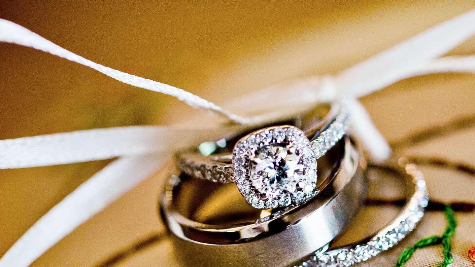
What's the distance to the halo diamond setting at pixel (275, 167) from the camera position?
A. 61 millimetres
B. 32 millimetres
A. 61 millimetres
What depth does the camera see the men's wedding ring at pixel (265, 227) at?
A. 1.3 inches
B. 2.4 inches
B. 2.4 inches
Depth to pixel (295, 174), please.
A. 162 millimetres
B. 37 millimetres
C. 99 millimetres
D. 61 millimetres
D. 61 millimetres
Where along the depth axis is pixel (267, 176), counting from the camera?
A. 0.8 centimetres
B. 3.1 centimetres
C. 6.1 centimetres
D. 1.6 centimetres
C. 6.1 centimetres
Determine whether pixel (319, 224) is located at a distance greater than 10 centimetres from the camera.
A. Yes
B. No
B. No
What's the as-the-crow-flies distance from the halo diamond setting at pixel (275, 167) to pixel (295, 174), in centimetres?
0.2 centimetres
